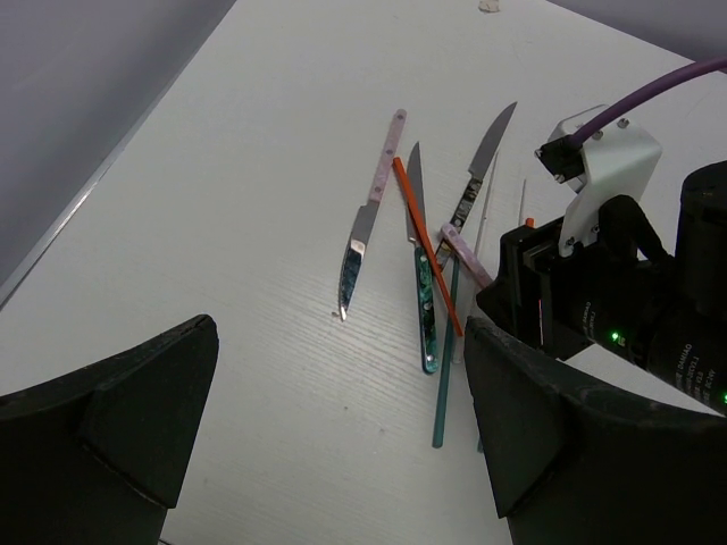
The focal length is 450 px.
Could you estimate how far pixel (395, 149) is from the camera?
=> 45.4 cm.
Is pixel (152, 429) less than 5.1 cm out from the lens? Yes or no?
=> No.
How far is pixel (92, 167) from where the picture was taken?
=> 43.2 cm.
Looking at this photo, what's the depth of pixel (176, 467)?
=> 11.7 cm.
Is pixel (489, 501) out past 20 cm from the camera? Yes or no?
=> Yes.
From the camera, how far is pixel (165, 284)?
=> 38.4 cm.
